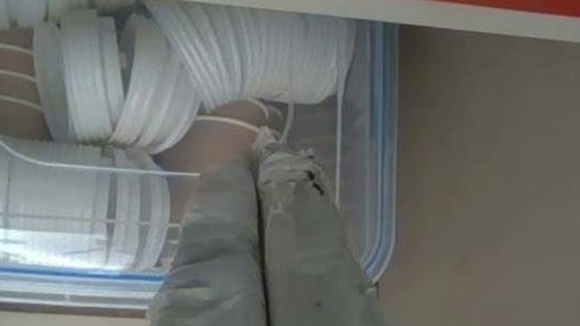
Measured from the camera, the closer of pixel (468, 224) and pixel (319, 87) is pixel (468, 224).
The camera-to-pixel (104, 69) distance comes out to 0.414 metres.
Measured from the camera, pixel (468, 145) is 0.383 metres away.
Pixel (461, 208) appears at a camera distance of 0.386 metres.
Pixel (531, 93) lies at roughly 0.334 metres from the camera.
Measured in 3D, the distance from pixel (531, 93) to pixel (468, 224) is 0.079 metres.
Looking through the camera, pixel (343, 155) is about 0.448 metres away.
